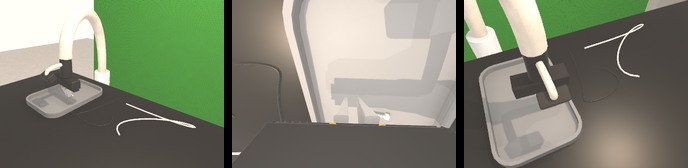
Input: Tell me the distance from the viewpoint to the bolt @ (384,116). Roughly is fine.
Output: Approximately 6 inches
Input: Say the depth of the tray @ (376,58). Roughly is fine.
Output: Approximately 5 inches
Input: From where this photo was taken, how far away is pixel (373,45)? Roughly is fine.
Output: Approximately 4 inches
